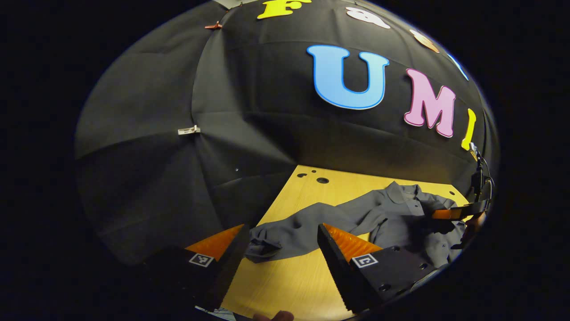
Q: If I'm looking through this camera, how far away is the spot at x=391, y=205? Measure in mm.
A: 385 mm
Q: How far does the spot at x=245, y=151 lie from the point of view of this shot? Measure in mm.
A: 630 mm
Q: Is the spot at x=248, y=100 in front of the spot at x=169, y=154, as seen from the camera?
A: No
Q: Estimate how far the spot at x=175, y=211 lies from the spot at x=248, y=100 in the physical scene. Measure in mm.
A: 615 mm
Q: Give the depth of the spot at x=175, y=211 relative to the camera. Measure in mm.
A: 407 mm
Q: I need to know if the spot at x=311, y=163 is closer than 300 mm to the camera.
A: No
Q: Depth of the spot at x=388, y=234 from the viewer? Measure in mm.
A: 258 mm
